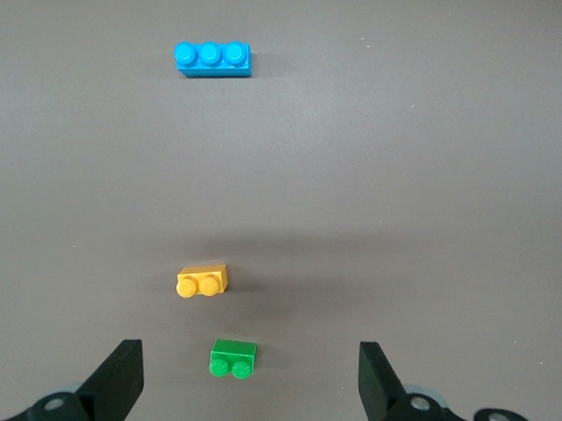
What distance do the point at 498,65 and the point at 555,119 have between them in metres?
0.11

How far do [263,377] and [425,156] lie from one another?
0.41 metres

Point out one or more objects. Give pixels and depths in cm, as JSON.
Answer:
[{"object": "green brick", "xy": [233, 359], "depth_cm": 52.0}, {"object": "yellow block", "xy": [202, 281], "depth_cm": 49.3}]

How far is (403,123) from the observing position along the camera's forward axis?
20.24 inches

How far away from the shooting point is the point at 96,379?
114mm

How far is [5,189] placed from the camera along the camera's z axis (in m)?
0.53

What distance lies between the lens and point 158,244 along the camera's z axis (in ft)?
1.78

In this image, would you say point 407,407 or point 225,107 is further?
point 225,107

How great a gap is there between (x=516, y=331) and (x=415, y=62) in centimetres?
42.5

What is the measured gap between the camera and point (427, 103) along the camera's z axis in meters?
0.51

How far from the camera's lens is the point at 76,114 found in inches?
20.33

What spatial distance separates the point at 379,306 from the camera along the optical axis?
0.55 metres

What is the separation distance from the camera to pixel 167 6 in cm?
49.5

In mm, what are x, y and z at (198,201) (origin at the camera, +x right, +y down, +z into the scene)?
(-120, -12, 533)

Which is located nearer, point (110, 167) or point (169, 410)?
point (110, 167)

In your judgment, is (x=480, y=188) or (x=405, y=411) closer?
(x=405, y=411)

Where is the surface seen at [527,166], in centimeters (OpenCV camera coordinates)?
(34.8, -6.3, 51.9)

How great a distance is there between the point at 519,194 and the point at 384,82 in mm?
251
